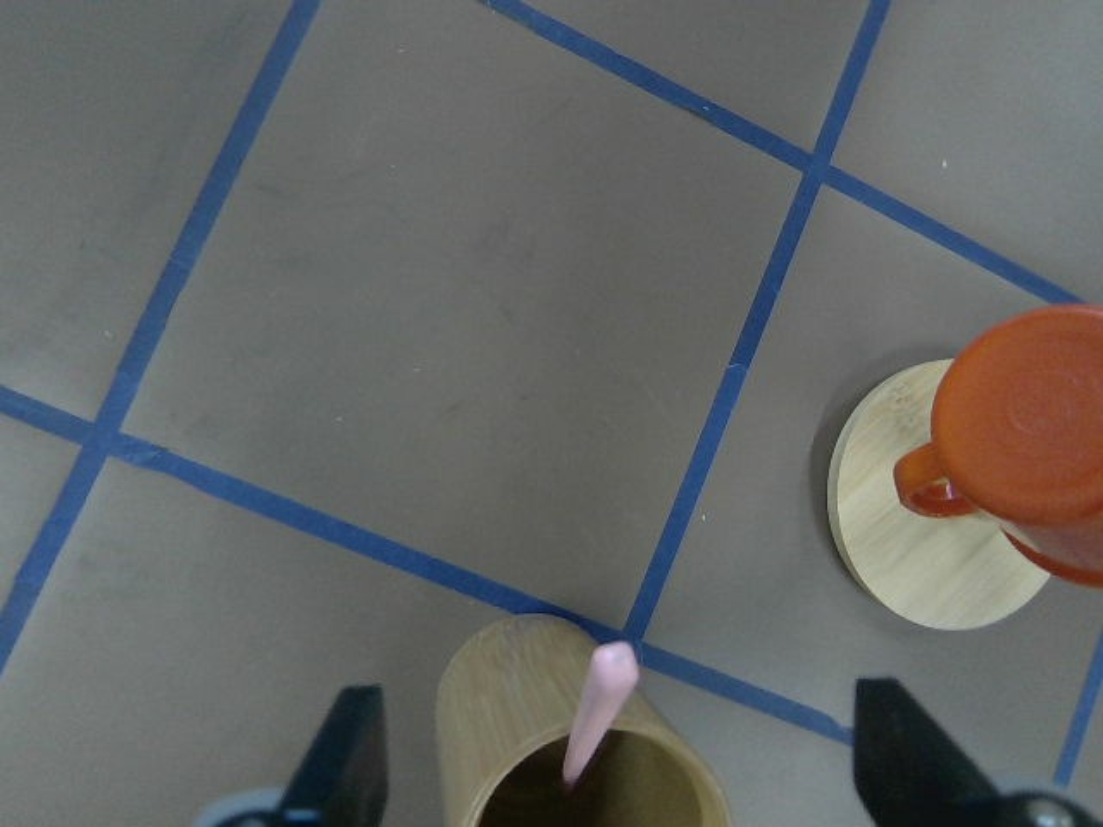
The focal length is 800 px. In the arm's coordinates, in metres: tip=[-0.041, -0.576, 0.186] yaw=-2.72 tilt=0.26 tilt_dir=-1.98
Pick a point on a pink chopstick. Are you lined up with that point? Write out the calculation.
Pink chopstick: pixel (590, 712)
Going straight down, the gripper lands at: (613, 705)
Error right in the image ≈ -0.003 m
Error up in the image ≈ -0.003 m
Image right, in the arm's axes = (cos(yaw), sin(yaw)) = (cos(-2.72), sin(-2.72)) = (-0.912, -0.409)
Image up, in the arm's axes = (-sin(yaw), cos(yaw)) = (0.409, -0.912)
Move = error right · image right + error up · image up = -0.003 · (-0.912, -0.409) + (-0.003) · (0.409, -0.912) = (0.002, 0.004) m
New position = tip + move = (-0.041, -0.576) + (0.002, 0.004) = (-0.039, -0.572) m
Length of the move = √(0.002² + 0.004²) = 0.004 m
Lined up (within 0.02 m)? 0.004 < 0.02, so yes
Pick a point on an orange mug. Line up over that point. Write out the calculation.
Orange mug: pixel (1033, 414)
Going straight down, the gripper lands at: (613, 705)
Error right in the image ≈ 0.136 m
Error up in the image ≈ 0.062 m
Image right, in the arm's axes = (cos(yaw), sin(yaw)) = (cos(-2.72), sin(-2.72)) = (-0.912, -0.409)
Image up, in the arm's axes = (-sin(yaw), cos(yaw)) = (0.409, -0.912)
Move = error right · image right + error up · image up = 0.136 · (-0.912, -0.409) + 0.062 · (0.409, -0.912) = (-0.099, -0.112) m
New position = tip + move = (-0.041, -0.576) + (-0.099, -0.112) = (-0.140, -0.688) m
Length of the move = √((-0.099)² + (-0.112)²) = 0.149 m
Lined up already (within 0.02 m)? 0.149 ≥ 0.02, so no
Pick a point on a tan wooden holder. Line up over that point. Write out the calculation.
Tan wooden holder: pixel (492, 707)
Going straight down, the gripper lands at: (613, 705)
Error right in the image ≈ -0.013 m
Error up in the image ≈ -0.028 m
Image right, in the arm's axes = (cos(yaw), sin(yaw)) = (cos(-2.72), sin(-2.72)) = (-0.912, -0.409)
Image up, in the arm's axes = (-sin(yaw), cos(yaw)) = (0.409, -0.912)
Move = error right · image right + error up · image up = -0.013 · (-0.912, -0.409) + (-0.028) · (0.409, -0.912) = (0.000, 0.031) m
New position = tip + move = (-0.041, -0.576) + (0.000, 0.031) = (-0.041, -0.545) m
Length of the move = √(0.000² + 0.031²) = 0.031 m
Lined up already (within 0.02 m)? 0.031 ≥ 0.02, so no
